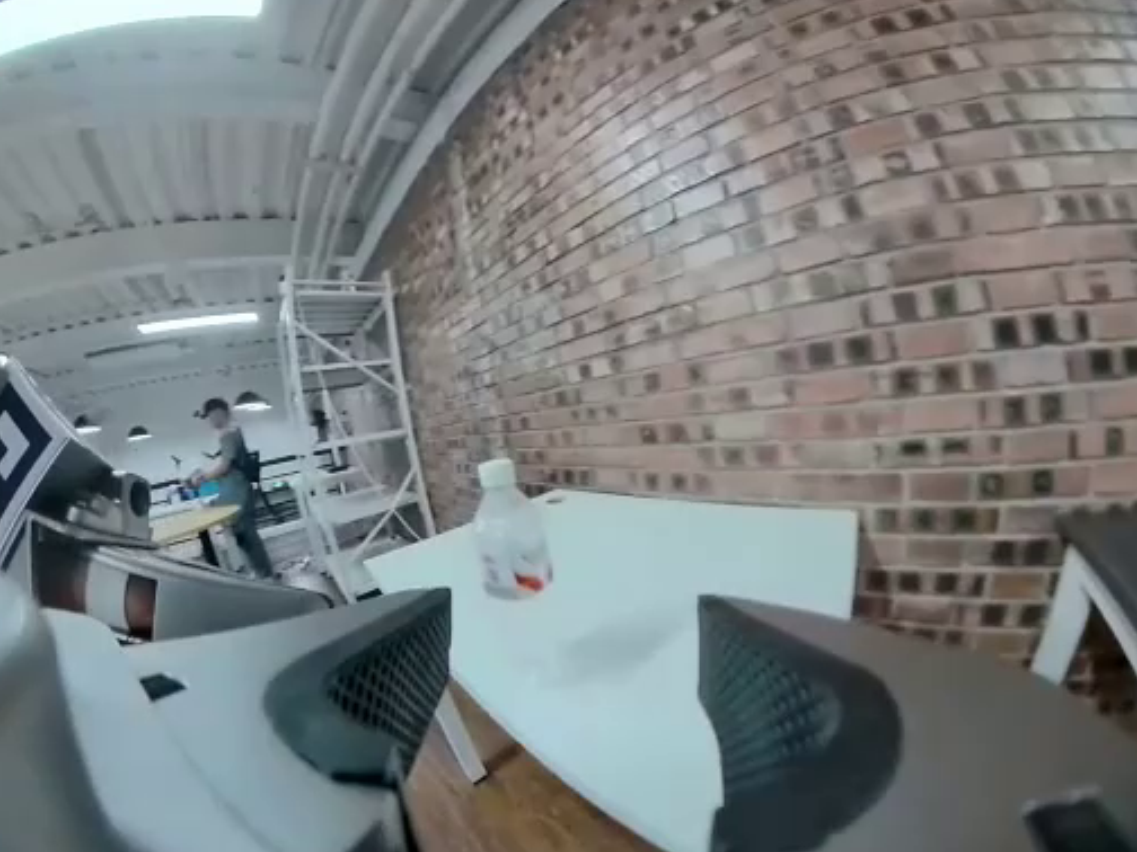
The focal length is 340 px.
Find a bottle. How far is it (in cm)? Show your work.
Pixel: (513, 535)
Endpoints: (495, 458), (520, 598)
Span in pixels = √((520 - 495)² + (598 - 458)²) = 142 px
Actual span ≈ 12.6 cm
Distance from the camera = focal length × actual span / span in pixels = 340 × 12.6 / 142 = 30.2 cm
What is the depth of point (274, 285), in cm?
271.9
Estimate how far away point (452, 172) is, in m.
1.228
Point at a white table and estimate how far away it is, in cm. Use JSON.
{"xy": [675, 580], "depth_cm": 45.2}
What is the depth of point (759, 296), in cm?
56.7
